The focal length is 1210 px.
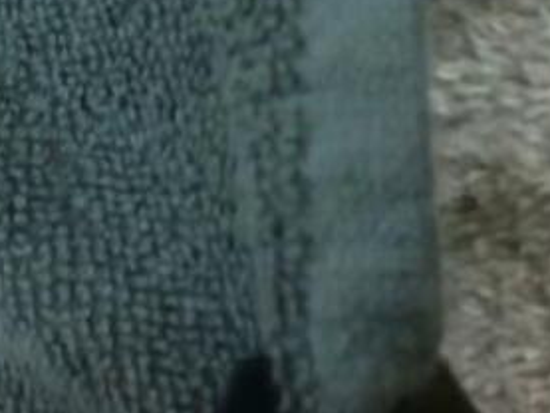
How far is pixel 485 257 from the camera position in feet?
0.37

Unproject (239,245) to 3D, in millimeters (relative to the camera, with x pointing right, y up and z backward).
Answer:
(-4, -4, -120)

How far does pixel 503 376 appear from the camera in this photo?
11.6cm

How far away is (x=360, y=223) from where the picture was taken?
0.11 metres

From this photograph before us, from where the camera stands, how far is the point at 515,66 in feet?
0.36

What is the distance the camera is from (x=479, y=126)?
0.364 feet

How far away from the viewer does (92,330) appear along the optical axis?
0.433ft

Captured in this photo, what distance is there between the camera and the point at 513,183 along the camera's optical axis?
0.11 metres

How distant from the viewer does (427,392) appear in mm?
96

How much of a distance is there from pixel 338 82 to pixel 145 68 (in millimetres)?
24

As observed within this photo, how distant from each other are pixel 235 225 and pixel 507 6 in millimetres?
34

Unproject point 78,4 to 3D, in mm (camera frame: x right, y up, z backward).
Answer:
(-20, 21, -125)

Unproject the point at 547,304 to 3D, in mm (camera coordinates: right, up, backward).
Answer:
(25, -9, -113)

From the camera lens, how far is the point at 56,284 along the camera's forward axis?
13.3 cm

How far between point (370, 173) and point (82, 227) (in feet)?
0.12

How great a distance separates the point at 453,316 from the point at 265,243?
2.0cm

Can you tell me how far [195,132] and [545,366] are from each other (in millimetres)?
40
